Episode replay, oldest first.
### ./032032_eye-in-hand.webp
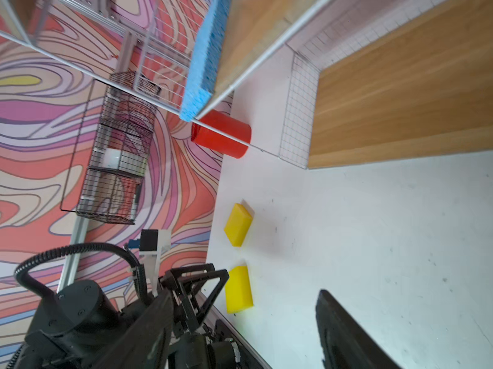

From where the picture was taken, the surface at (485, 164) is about 219mm away.
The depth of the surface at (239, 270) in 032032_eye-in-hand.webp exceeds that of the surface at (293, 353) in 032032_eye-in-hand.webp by 141mm.
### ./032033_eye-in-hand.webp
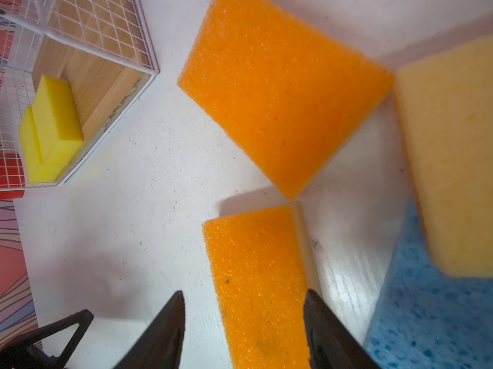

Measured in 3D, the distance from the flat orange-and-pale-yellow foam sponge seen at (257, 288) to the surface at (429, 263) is 84mm.
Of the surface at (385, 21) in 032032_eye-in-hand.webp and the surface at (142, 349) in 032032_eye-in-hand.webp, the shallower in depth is the surface at (142, 349) in 032032_eye-in-hand.webp.
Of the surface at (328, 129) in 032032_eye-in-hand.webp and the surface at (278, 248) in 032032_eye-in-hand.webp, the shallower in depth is the surface at (328, 129) in 032032_eye-in-hand.webp.
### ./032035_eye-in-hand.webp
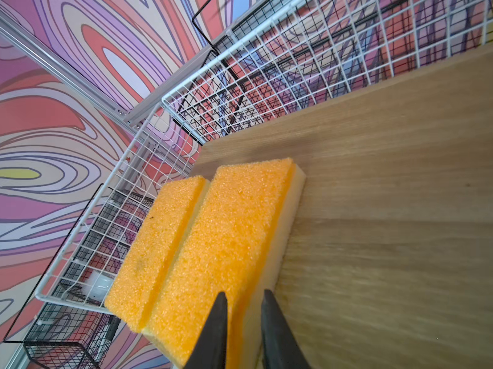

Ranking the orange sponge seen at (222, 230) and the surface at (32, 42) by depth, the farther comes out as the surface at (32, 42).
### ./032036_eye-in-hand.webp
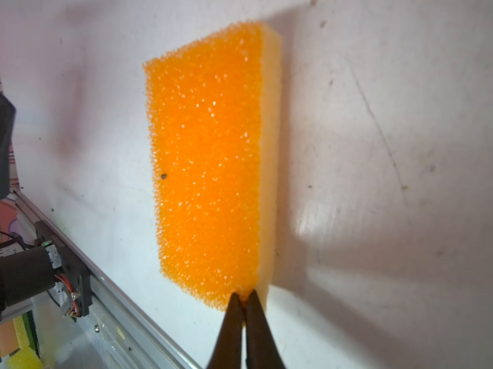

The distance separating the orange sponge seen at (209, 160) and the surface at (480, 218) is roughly 93mm.
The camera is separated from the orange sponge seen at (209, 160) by 88mm.
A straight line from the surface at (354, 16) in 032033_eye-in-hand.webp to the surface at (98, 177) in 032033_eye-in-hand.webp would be 313mm long.
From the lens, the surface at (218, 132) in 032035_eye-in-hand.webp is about 256mm away.
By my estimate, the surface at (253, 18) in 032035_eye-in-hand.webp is 287mm from the camera.
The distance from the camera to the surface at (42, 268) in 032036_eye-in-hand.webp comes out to 282mm.
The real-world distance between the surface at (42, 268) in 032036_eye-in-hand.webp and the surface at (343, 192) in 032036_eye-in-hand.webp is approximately 395mm.
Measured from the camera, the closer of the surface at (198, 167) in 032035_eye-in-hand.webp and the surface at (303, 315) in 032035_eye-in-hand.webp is the surface at (303, 315) in 032035_eye-in-hand.webp.
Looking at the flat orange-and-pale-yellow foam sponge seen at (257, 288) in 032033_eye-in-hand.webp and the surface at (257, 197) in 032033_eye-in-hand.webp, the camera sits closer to the flat orange-and-pale-yellow foam sponge seen at (257, 288) in 032033_eye-in-hand.webp.
